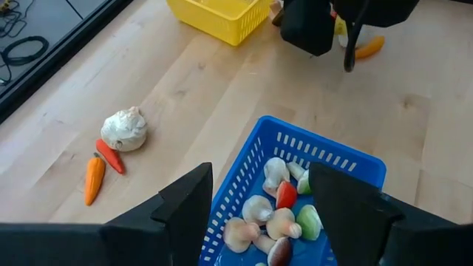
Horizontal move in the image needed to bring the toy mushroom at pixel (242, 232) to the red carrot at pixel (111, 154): left.
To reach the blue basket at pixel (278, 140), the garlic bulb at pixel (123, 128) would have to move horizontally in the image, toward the right.
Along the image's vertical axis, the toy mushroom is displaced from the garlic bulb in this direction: down.
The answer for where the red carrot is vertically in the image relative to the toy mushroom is up.
